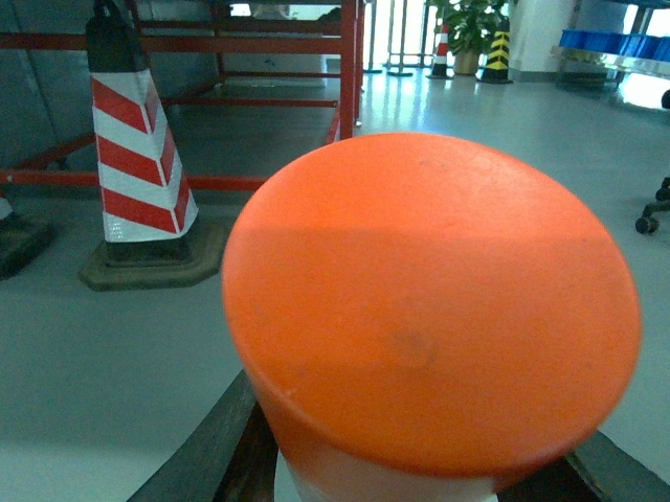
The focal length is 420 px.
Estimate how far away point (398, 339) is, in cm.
6.7
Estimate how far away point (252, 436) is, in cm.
7.3
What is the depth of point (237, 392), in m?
0.079
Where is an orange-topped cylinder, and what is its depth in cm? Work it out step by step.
Pixel: (433, 309)
Edges: (355, 138), (510, 482)
Size in the image = √((510 − 355)² + (482 − 138)²) = 377 px
Physical size ≈ 6.2 cm
Distance = focal length × physical size ÷ size in the image = 420 × 6.2 ÷ 377 = 6.9 cm
